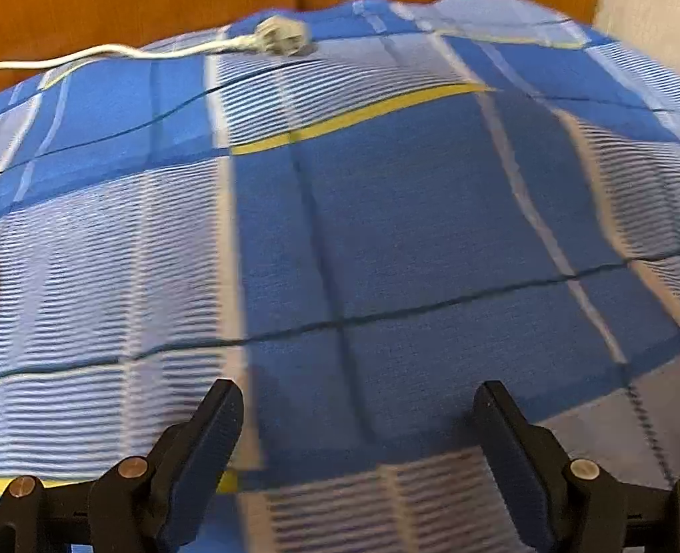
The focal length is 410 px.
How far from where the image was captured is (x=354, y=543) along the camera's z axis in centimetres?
9.4

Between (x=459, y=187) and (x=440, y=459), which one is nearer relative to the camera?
(x=440, y=459)

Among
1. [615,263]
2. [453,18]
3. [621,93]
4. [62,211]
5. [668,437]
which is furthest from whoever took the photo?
[453,18]

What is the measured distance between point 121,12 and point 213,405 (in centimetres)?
39.4

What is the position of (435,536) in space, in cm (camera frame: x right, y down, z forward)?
(2.5, 7.1, 9.4)

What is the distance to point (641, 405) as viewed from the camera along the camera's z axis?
11.1 cm

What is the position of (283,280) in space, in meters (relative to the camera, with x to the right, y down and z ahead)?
(-0.021, 0.001, 0.149)

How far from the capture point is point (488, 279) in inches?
5.79

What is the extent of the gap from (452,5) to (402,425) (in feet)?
1.344

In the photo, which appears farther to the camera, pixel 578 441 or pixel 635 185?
pixel 635 185

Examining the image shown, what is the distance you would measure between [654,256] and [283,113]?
0.663ft

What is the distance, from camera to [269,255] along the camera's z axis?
156 millimetres

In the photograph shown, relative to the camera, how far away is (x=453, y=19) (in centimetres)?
32.8

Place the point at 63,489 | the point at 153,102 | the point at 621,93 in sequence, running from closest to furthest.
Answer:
the point at 63,489, the point at 153,102, the point at 621,93

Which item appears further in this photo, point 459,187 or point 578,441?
point 459,187

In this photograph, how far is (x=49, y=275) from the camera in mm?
152

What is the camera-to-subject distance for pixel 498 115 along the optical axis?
0.177 m

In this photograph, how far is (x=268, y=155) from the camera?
19.3 centimetres

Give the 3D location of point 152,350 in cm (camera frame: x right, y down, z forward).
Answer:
(-6.6, 2.6, 13.1)

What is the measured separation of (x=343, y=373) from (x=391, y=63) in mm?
228

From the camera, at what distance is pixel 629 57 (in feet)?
0.942

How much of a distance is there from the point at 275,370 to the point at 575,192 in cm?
15.3

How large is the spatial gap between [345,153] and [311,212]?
40 mm
